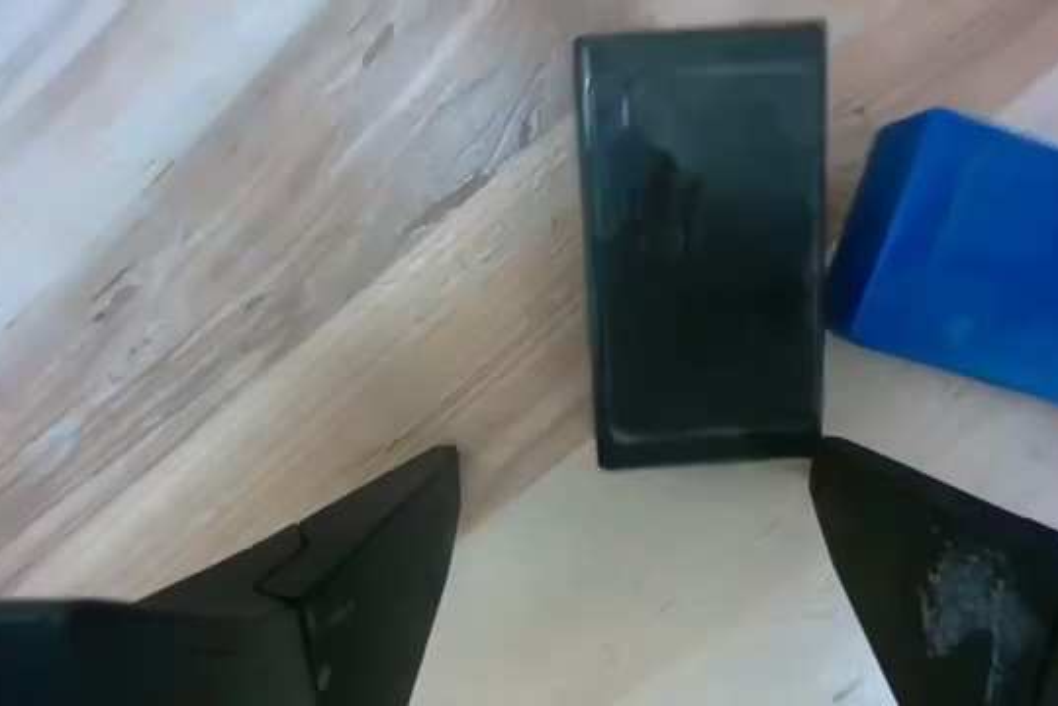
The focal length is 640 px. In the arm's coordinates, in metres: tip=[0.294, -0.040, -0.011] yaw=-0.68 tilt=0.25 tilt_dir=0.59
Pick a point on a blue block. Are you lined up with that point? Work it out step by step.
Blue block: at (1033, 265)
Where the gripper would land: (642, 466)
Gap right in the picture ≈ 0.055 m
Gap up in the picture ≈ 0.034 m
Picture right, in the arm's axes = (cos(yaw), sin(yaw)) = (cos(-0.68), sin(-0.68)) = (0.778, -0.629)
Picture up, in the arm's axes = (-sin(yaw), cos(yaw)) = (0.629, 0.778)
Move = gap right × picture right + gap up × picture up = 0.055 × (0.778, -0.629) + 0.034 × (0.629, 0.778) = (0.064, -0.008) m
Goal = tip + move = (0.294, -0.040) + (0.064, -0.008) = (0.358, -0.048) m
Length of the move = √(0.064² + (-0.008)²) = 0.064 m
Lined up (within 0.02 m)? 0.064 ≥ 0.02, so no
